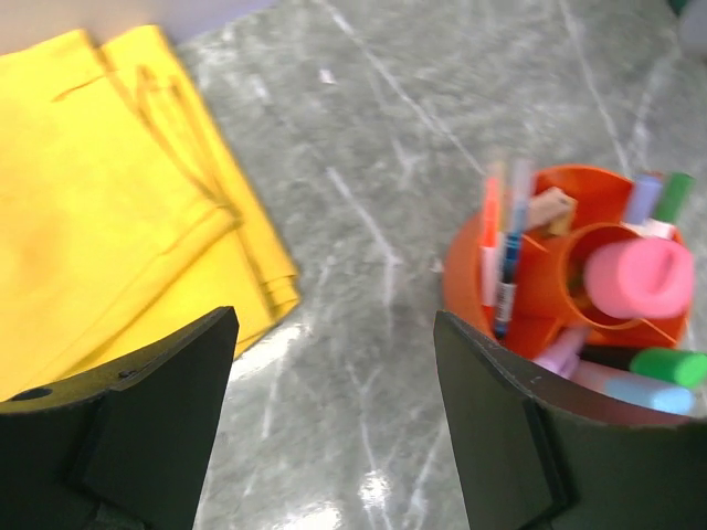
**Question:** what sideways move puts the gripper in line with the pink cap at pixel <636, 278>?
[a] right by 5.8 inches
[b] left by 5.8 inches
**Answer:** a

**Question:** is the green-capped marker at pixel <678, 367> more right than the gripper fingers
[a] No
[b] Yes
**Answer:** b

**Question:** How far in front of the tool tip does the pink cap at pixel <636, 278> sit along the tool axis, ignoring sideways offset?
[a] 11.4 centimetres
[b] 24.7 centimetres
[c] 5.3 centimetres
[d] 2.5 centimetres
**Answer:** c

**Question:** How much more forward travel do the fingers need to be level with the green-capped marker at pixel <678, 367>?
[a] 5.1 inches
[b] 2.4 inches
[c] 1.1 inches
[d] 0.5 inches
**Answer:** c

